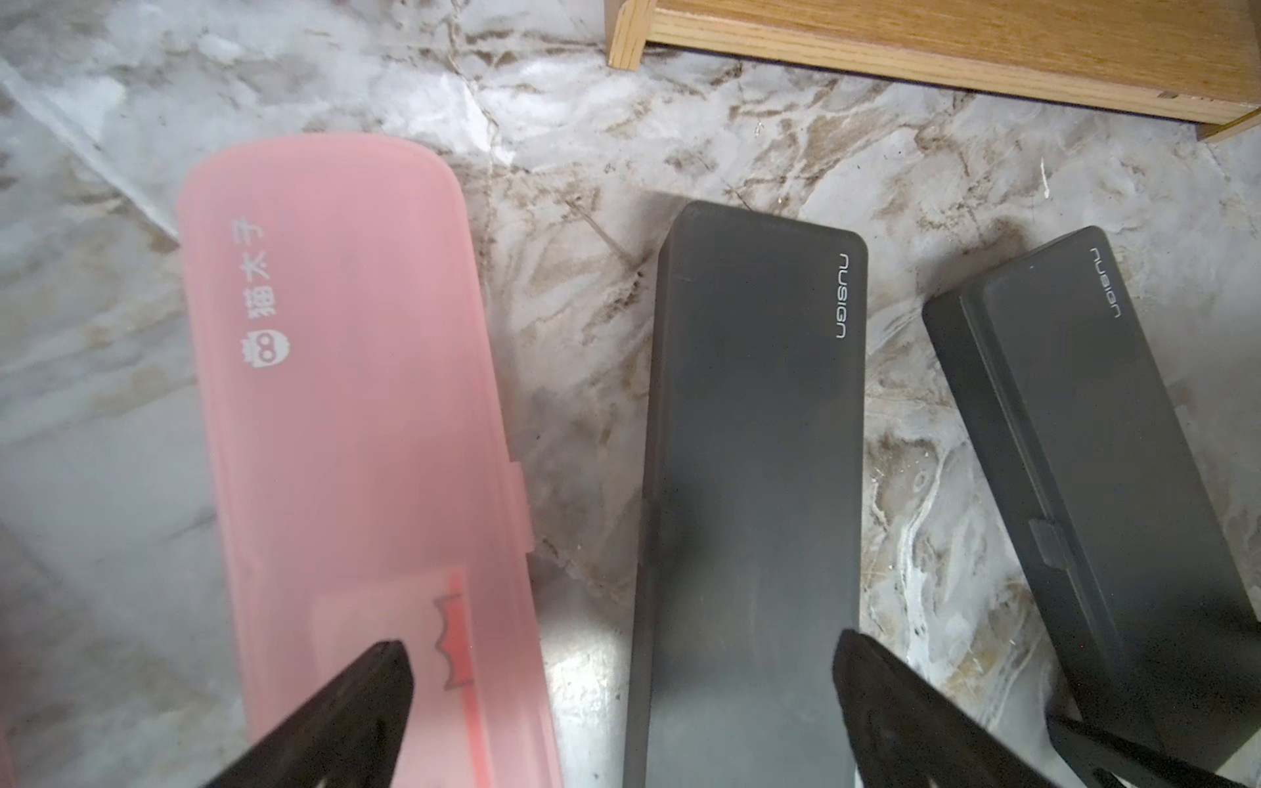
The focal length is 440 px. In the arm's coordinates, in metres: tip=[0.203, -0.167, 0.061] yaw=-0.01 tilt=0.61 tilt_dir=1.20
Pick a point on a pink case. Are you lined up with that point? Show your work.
Pink case: pixel (354, 442)
Spot straight below the gripper: (585, 588)
Offset right in the picture ≈ -0.064 m
Offset up in the picture ≈ 0.044 m
Picture right, in the arm's axes = (cos(yaw), sin(yaw)) = (cos(-0.01), sin(-0.01)) = (1.000, -0.010)
Picture up, in the arm's axes = (-sin(yaw), cos(yaw)) = (0.010, 1.000)
Move = offset right × picture right + offset up × picture up = -0.064 × (1.000, -0.010) + 0.044 × (0.010, 1.000) = (-0.064, 0.045) m
Target = tip + move = (0.203, -0.167) + (-0.064, 0.045) = (0.139, -0.122) m
Distance to move = √((-0.064)² + 0.045²) = 0.078 m
Lined up (within 0.02 m)? 0.078 ≥ 0.02, so no
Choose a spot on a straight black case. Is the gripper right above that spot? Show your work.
Straight black case: pixel (749, 478)
Spot straight below the gripper: (585, 588)
Offset right in the picture ≈ 0.046 m
Offset up in the picture ≈ 0.033 m
Picture right, in the arm's axes = (cos(yaw), sin(yaw)) = (cos(-0.01), sin(-0.01)) = (1.000, -0.010)
Picture up, in the arm's axes = (-sin(yaw), cos(yaw)) = (0.010, 1.000)
Move = offset right × picture right + offset up × picture up = 0.046 × (1.000, -0.010) + 0.033 × (0.010, 1.000) = (0.046, 0.033) m
Target = tip + move = (0.203, -0.167) + (0.046, 0.033) = (0.249, -0.134) m
Distance to move = √(0.046² + 0.033²) = 0.057 m
Lined up (within 0.02 m)? 0.057 ≥ 0.02, so no
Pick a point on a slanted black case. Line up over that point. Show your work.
Slanted black case: pixel (1105, 442)
Spot straight below the gripper: (585, 588)
Offset right in the picture ≈ 0.190 m
Offset up in the picture ≈ 0.044 m
Picture right, in the arm's axes = (cos(yaw), sin(yaw)) = (cos(-0.01), sin(-0.01)) = (1.000, -0.010)
Picture up, in the arm's axes = (-sin(yaw), cos(yaw)) = (0.010, 1.000)
Move = offset right × picture right + offset up × picture up = 0.190 × (1.000, -0.010) + 0.044 × (0.010, 1.000) = (0.190, 0.042) m
Target = tip + move = (0.203, -0.167) + (0.190, 0.042) = (0.393, -0.125) m
Distance to move = √(0.190² + 0.042²) = 0.195 m
Lined up before moving (within 0.02 m)? 0.195 ≥ 0.02, so no
